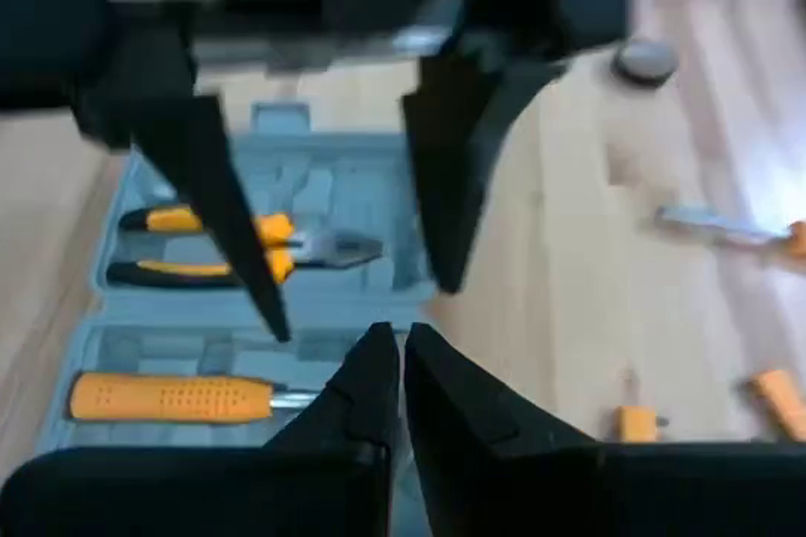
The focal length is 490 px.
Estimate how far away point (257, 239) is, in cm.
13.0
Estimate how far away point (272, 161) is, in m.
0.331
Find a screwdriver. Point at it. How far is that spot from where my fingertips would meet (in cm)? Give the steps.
Where the fingertips would meet: at (413, 348), depth ≈ 10.9 cm
Screwdriver: at (111, 396), depth ≈ 24.9 cm
Ahead = object depth - fingertip depth = 24.9 - 10.9 = 14.0 cm
Right of the fingertips ≈ -14.2 cm
Down from the fingertips ≈ 4.9 cm
Straight-line distance = sqrt(ahead^2 + right^2 + down^2) = sqrt(14.0^2 + (-14.2)^2 + 4.9^2) = 20.5 cm
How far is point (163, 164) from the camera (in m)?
0.111
